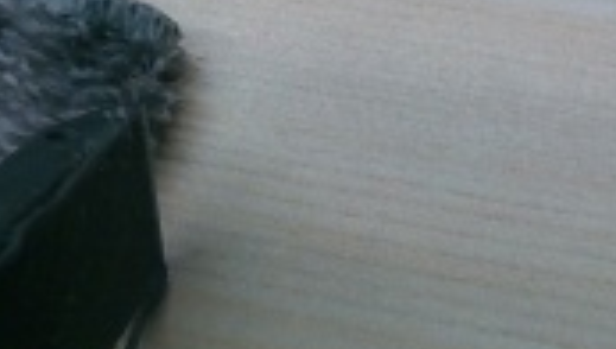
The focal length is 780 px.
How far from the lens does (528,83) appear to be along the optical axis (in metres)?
0.11

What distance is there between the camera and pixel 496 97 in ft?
0.35

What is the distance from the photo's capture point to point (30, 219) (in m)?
0.07

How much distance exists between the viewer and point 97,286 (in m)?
0.08

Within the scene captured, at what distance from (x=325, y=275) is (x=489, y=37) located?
1.65 inches

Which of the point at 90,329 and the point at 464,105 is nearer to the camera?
the point at 90,329

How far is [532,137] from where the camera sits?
4.12 inches

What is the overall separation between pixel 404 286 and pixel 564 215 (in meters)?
0.02

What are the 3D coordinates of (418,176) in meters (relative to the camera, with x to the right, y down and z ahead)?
(0.015, 0.000, 0.105)

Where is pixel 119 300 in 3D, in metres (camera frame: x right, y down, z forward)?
(-0.018, 0.012, 0.082)

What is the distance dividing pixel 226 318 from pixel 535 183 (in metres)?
0.04

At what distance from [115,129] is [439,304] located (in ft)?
0.15

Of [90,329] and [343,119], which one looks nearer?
[90,329]

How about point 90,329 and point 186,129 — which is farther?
point 186,129

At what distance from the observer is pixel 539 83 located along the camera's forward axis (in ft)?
0.35

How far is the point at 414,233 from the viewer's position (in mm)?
102

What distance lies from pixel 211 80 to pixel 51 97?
2.4 cm

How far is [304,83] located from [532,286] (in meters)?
0.04

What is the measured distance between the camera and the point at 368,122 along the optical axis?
109 millimetres

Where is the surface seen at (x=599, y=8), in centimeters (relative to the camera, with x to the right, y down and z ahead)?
(4.4, -2.5, 11.0)

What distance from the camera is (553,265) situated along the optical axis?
98mm
